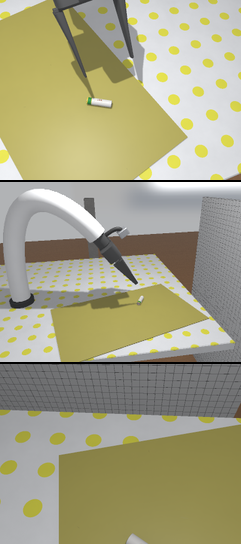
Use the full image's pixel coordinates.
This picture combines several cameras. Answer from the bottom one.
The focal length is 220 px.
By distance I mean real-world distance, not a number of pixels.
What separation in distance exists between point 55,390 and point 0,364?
0.545 feet

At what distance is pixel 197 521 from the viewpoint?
0.844 feet

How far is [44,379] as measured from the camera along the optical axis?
2.296ft

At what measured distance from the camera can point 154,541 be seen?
9.73 inches

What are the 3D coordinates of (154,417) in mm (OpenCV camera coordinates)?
(55, -61, 365)

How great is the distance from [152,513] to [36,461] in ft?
0.61

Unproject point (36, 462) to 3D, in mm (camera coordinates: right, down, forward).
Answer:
(-124, 13, 327)

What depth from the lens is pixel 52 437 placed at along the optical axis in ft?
1.16

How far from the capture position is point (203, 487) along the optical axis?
282mm

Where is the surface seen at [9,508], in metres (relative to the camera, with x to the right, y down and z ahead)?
(-0.145, 0.072, 0.287)

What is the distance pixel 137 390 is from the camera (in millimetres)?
689

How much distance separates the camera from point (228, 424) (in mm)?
345

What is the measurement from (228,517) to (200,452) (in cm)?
9.7

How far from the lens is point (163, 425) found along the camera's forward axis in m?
0.35

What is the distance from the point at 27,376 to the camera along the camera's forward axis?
0.70 m
